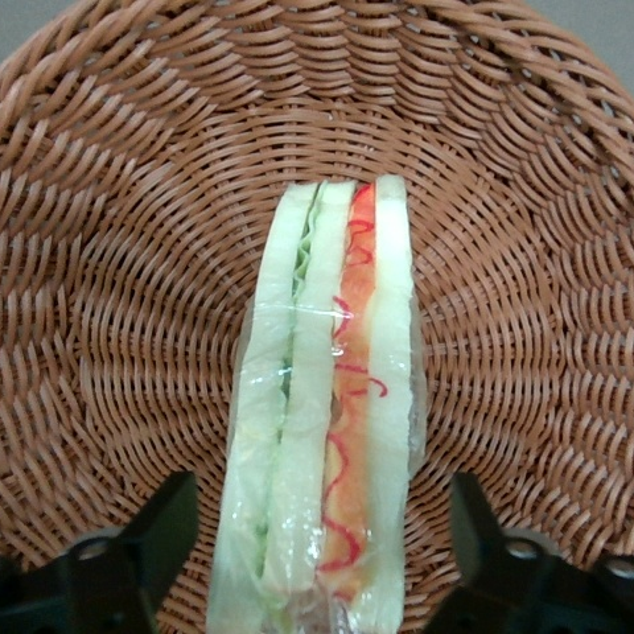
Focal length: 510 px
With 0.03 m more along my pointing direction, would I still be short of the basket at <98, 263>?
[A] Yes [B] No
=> [A]
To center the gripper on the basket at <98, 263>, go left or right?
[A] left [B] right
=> [A]
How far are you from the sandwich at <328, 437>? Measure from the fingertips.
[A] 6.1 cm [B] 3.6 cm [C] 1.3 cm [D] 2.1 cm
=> [B]
